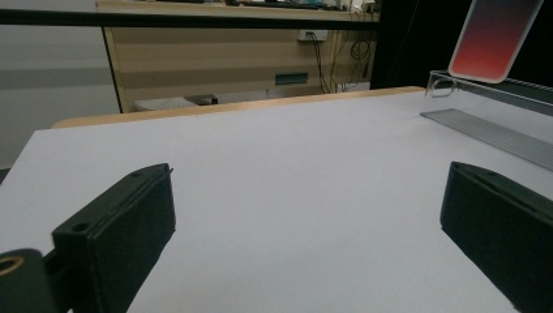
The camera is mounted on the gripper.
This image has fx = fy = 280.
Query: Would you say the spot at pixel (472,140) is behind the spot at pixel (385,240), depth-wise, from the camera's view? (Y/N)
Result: Y
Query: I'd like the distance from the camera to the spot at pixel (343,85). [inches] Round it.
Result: about 70 inches
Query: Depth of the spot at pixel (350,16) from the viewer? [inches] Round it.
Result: about 59 inches
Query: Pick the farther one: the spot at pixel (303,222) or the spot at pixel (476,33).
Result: the spot at pixel (476,33)
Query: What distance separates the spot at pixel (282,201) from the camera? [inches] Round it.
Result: about 10 inches
